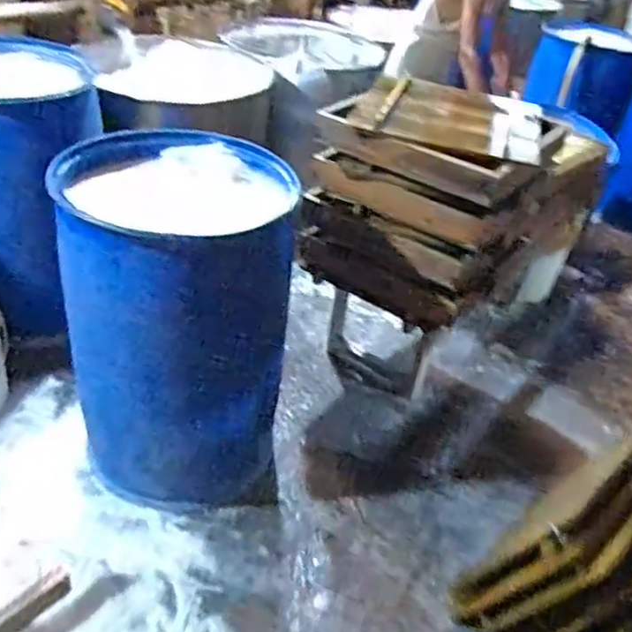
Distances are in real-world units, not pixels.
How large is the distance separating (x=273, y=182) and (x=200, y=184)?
19.2 cm

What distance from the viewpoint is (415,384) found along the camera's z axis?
2350 millimetres

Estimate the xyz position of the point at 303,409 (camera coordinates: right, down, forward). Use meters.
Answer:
(-0.042, 0.311, 2.229)

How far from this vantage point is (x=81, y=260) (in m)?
1.59

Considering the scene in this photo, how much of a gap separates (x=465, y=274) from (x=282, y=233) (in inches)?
20.71

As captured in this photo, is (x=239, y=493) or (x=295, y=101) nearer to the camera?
(x=239, y=493)

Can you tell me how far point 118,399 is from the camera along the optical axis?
1802 mm

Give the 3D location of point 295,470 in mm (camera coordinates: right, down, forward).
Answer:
(-64, 477, 2068)

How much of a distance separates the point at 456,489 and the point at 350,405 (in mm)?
439

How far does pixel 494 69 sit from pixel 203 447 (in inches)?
75.27

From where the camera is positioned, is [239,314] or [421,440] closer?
[239,314]

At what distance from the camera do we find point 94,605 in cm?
165.1

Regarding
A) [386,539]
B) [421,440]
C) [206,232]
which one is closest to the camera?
[206,232]

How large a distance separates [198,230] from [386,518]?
0.98 m

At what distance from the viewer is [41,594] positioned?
3.961ft

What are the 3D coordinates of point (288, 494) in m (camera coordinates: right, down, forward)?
(-0.082, 0.532, 1.990)

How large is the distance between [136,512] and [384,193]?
44.48 inches

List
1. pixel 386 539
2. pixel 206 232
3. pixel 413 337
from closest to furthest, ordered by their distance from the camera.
pixel 206 232
pixel 386 539
pixel 413 337

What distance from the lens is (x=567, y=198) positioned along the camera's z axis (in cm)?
261.5

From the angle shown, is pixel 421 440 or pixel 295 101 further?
pixel 295 101

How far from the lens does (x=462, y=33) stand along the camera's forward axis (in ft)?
8.26

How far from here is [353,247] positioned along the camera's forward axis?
2.02 metres

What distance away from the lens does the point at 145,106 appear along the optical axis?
2.31 m
